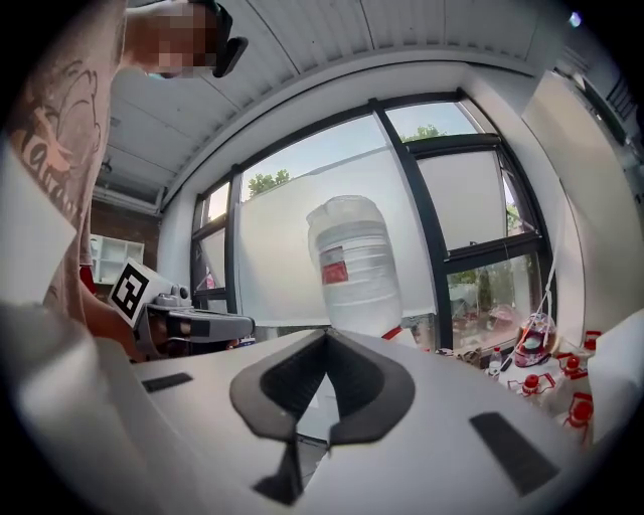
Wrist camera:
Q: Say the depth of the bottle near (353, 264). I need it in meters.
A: 0.403 m
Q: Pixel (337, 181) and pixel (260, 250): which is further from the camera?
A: Pixel (260, 250)
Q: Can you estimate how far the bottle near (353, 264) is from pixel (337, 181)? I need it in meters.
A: 0.914 m
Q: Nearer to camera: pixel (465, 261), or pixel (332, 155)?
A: Pixel (465, 261)
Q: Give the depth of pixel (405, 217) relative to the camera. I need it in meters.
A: 0.893 m
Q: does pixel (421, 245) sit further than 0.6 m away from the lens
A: Yes
